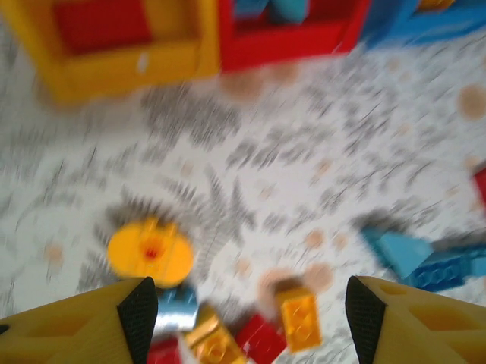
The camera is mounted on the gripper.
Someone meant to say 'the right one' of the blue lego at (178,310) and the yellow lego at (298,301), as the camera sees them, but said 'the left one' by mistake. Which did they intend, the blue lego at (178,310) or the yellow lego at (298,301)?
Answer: the yellow lego
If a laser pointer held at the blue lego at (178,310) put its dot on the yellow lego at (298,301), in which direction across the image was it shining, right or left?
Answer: right
